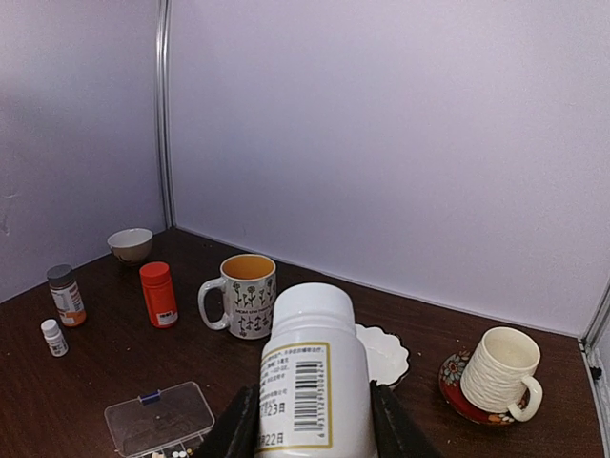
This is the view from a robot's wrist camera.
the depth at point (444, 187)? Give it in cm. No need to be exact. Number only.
58

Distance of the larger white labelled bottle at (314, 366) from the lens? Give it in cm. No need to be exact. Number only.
8

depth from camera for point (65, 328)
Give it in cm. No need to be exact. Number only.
46

